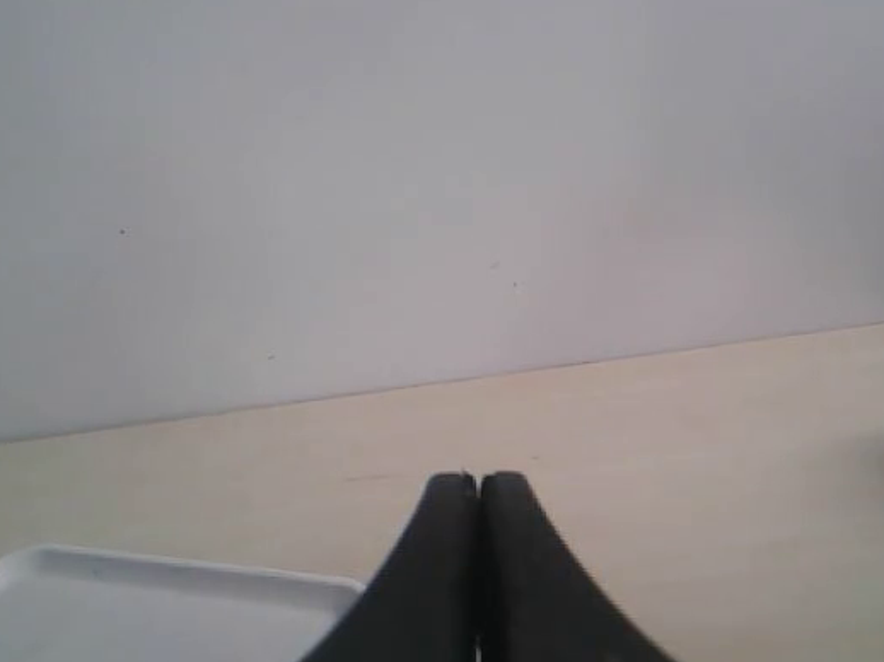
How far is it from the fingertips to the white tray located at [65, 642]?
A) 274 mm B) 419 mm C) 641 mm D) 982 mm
B

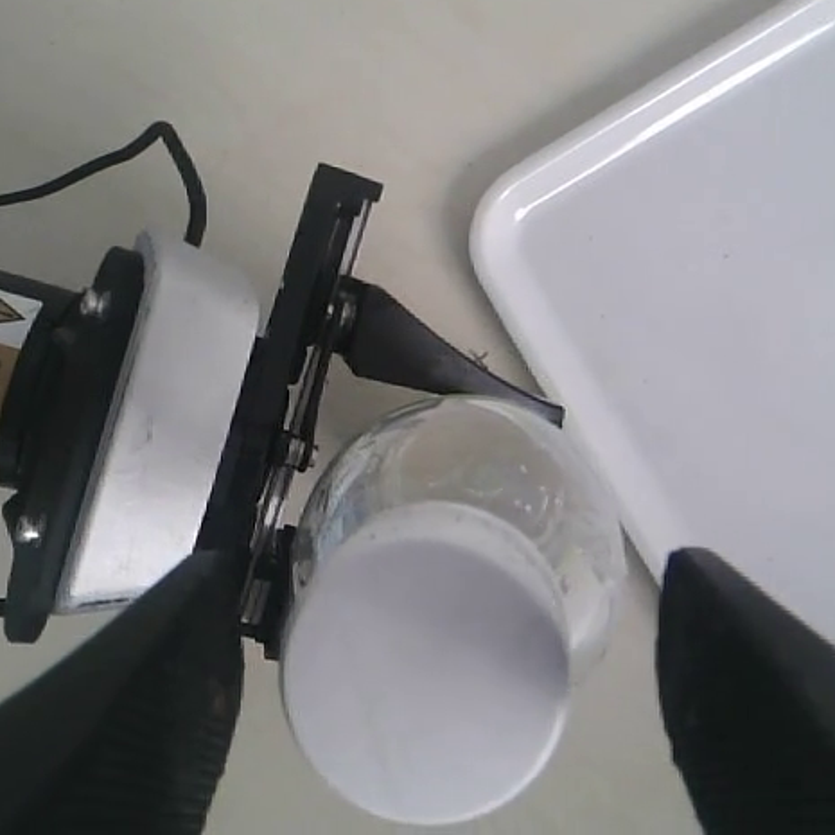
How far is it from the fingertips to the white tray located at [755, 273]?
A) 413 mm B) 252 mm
B

